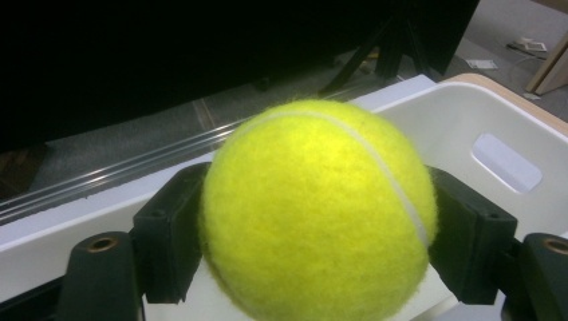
the ball seen at [315, 216] distance from lens: 6.8 cm
z offset point [150, 126] from the handle cutout seen at [504, 161]: 101.0 cm
deeper object, point [16, 153] vs point [56, 71]: point [16, 153]
